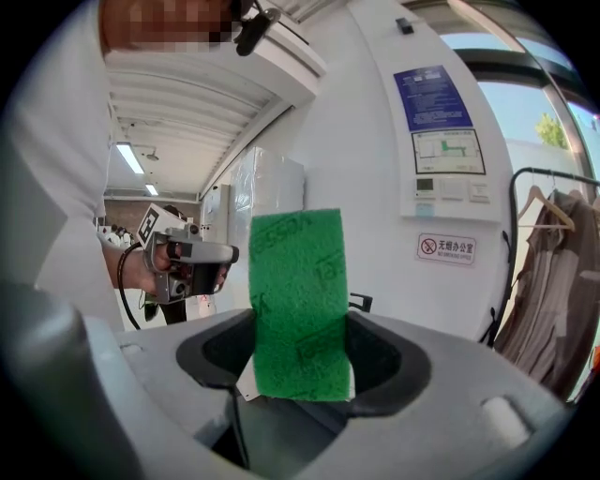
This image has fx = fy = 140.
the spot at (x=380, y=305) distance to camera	608 mm
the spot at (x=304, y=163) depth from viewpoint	985 mm
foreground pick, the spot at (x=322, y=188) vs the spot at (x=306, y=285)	the spot at (x=306, y=285)
